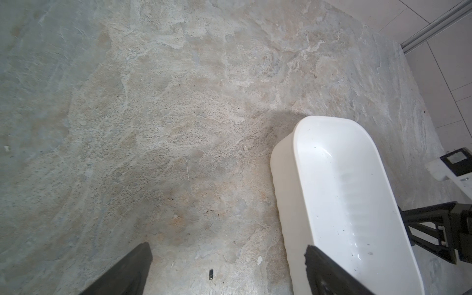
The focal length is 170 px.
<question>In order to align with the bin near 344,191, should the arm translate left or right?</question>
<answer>right</answer>
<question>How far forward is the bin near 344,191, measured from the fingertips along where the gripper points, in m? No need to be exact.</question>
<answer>approx. 0.16 meters</answer>
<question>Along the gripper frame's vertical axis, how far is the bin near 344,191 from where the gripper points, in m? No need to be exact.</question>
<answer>0.10 meters down</answer>
